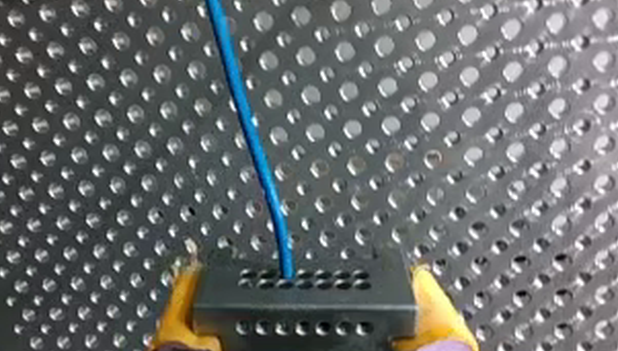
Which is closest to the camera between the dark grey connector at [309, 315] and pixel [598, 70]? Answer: the dark grey connector at [309, 315]
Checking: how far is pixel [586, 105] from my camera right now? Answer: 30.3 centimetres
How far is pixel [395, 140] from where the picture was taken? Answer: 32.3 centimetres
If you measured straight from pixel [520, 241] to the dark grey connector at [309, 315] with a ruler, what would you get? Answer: 23.9 centimetres
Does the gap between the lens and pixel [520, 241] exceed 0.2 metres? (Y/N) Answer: Y
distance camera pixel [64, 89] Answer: 35.2 centimetres
